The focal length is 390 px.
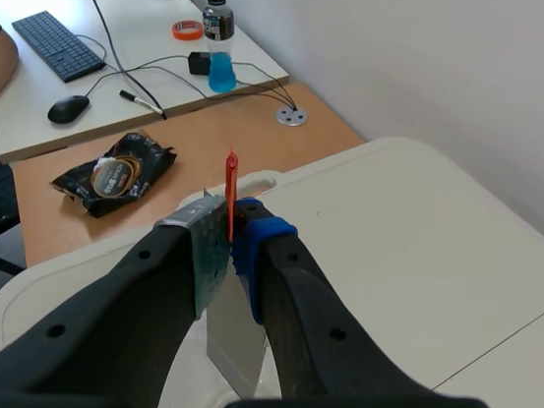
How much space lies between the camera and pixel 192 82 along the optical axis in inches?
38.00

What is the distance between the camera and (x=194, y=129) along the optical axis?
864mm

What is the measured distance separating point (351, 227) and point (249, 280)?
0.327 metres

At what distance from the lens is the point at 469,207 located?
44.5 centimetres

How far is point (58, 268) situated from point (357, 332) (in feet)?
1.240

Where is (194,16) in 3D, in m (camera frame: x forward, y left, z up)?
(1.215, 0.248, 0.599)

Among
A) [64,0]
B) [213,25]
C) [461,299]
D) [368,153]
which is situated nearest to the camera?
[461,299]

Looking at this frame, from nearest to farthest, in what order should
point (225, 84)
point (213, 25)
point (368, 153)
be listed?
point (368, 153)
point (213, 25)
point (225, 84)

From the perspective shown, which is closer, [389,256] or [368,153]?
[389,256]

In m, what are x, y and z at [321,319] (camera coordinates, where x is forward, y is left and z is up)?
(0.070, -0.009, -0.021)

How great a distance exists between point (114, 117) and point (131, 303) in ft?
2.886

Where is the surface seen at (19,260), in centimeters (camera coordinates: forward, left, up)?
(140.6, 94.0, -20.9)

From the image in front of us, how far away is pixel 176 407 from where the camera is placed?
29.9 centimetres

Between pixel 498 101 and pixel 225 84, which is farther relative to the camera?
pixel 225 84

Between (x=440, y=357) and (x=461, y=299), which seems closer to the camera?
(x=440, y=357)

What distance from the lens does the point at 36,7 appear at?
4.013ft

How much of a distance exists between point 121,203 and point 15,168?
0.261 metres

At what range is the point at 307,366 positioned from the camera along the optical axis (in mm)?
64

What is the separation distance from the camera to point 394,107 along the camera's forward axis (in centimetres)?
74.0

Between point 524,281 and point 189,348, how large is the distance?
13.07 inches

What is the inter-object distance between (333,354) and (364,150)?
0.461 meters

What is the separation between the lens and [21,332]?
329 millimetres

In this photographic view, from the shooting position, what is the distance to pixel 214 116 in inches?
35.32
